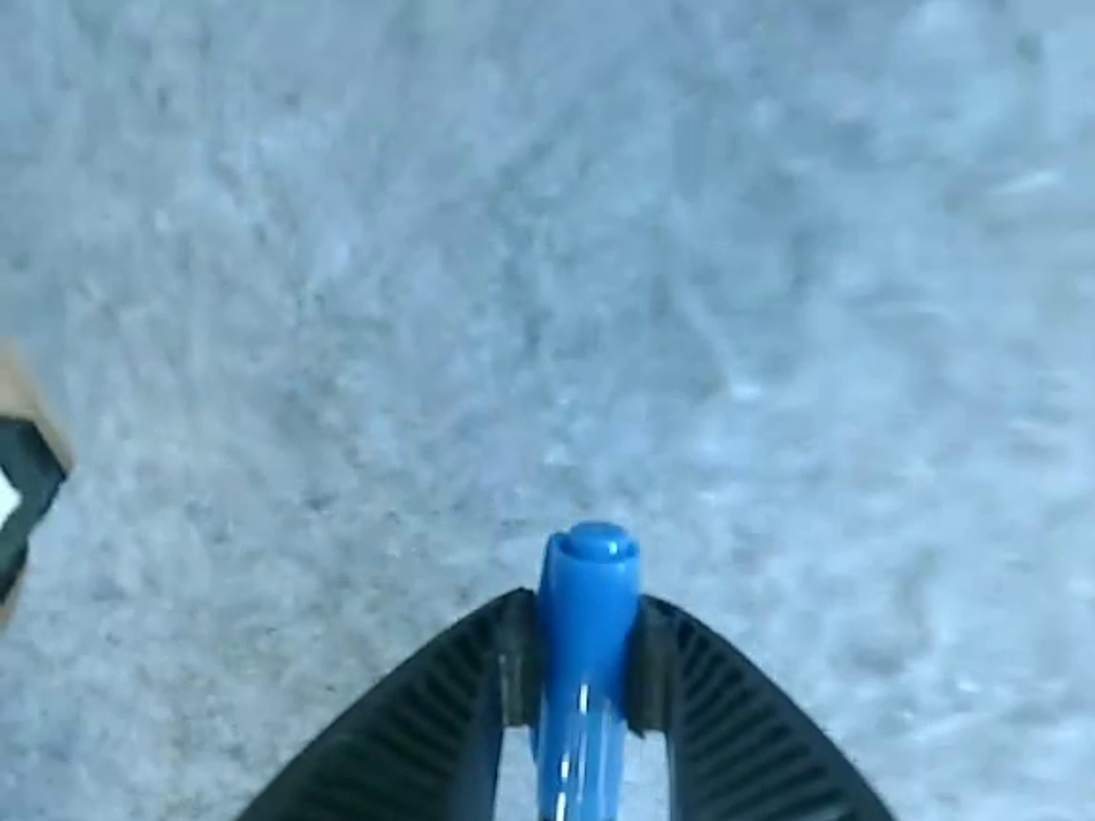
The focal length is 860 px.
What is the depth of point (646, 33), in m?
0.124
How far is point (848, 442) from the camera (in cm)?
14.2
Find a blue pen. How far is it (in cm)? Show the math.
Position in the image: (591, 570)
Edges: (540, 717), (626, 719)
Apparent size = sqrt((626 - 540)**2 + (719 - 717)**2) = 86 px
Physical size ~ 1.2 cm
Depth = focal length * physical size / apparent size = 860 * 1.2 / 86 = 12.0 cm
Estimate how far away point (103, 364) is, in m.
0.138
